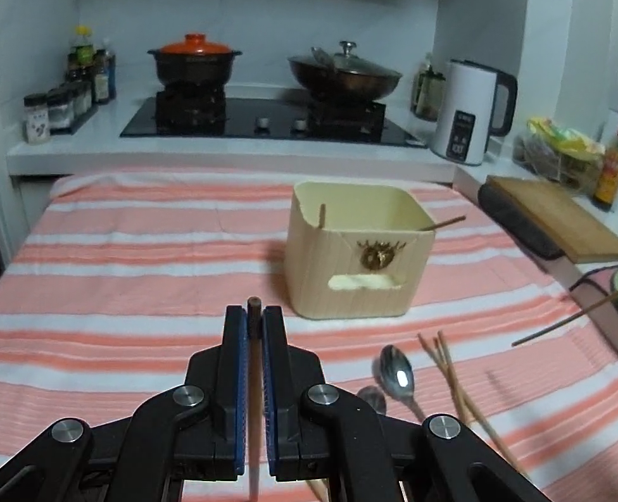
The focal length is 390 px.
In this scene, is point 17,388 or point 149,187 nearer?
point 17,388

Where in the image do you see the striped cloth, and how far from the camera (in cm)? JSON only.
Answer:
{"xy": [128, 280], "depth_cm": 47.0}

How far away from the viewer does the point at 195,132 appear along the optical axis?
831 millimetres

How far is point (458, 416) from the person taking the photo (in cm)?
37.0

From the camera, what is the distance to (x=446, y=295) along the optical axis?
545 millimetres

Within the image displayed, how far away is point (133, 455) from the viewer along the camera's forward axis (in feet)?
0.19

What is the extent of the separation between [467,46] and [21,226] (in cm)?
140.4

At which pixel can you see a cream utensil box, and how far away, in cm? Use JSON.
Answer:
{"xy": [358, 254], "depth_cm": 42.7}

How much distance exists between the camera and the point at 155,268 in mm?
501

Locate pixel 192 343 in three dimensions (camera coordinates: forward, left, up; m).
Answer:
(0.408, 0.124, -0.103)

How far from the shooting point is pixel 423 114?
132.5 cm

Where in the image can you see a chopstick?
(254, 427)

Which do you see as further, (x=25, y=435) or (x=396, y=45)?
(x=396, y=45)

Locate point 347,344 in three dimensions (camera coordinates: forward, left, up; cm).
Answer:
(44.3, -4.6, -10.8)

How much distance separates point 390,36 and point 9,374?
1.44m

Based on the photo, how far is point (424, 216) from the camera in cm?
47.7

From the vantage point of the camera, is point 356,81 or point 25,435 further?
point 356,81

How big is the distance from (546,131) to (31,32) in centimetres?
136.4

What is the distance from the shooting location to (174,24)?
106.2cm

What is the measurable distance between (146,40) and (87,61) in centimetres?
23.0
